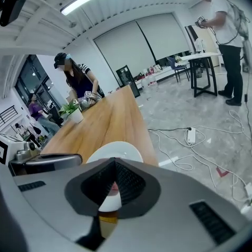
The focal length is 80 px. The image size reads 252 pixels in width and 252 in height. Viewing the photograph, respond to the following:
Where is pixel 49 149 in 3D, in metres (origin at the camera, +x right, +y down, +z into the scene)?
(-0.633, 0.212, 0.478)

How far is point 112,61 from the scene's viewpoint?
2546 millimetres

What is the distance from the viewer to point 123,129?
26.7 centimetres

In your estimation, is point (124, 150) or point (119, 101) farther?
point (119, 101)

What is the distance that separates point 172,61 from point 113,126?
9.866 feet

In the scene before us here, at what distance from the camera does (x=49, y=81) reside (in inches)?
106.04

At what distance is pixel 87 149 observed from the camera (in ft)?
0.883

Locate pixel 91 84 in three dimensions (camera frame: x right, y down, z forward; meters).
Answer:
(-0.467, -0.573, 0.946)

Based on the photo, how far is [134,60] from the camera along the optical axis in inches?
102.03

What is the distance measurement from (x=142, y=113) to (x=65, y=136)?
5.174 ft

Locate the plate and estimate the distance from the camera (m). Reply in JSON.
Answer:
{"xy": [115, 148], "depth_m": 0.209}

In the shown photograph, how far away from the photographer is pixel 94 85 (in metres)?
0.911

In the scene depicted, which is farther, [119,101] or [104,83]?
[104,83]

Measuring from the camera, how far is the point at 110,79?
2.829 metres

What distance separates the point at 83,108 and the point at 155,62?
137.37 inches

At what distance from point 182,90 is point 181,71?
1.779 meters

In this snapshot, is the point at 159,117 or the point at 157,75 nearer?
the point at 159,117

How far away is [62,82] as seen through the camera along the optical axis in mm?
2580
